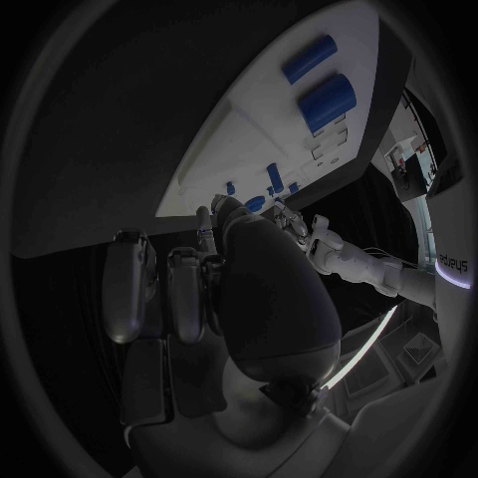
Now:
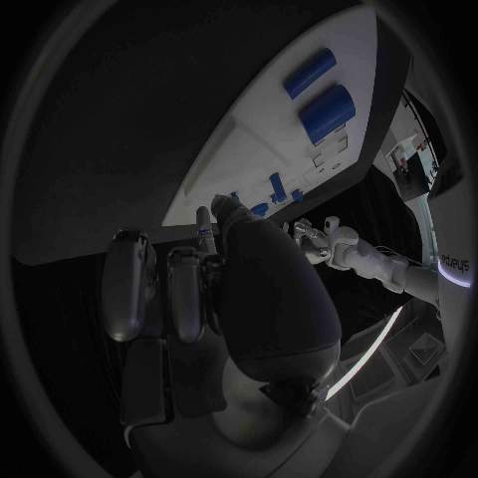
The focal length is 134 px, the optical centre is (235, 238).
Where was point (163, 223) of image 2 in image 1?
[157, 214]
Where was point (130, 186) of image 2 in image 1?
[123, 174]
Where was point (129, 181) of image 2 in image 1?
[122, 168]
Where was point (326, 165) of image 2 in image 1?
[324, 159]
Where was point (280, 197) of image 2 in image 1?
[277, 189]
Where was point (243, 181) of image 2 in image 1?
[239, 170]
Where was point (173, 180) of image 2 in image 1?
[167, 168]
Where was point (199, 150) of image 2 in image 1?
[194, 136]
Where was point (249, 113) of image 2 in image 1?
[246, 97]
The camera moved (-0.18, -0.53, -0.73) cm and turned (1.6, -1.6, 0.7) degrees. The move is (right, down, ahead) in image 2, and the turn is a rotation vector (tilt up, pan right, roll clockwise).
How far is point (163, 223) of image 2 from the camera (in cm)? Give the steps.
Same point in image 1: (157, 214)
Lens distortion: too large to triangulate
Estimated depth ≈ 24.8 cm
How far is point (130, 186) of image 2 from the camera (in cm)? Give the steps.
Same point in image 1: (123, 174)
Lens distortion: too large to triangulate
Estimated depth ≈ 13.9 cm
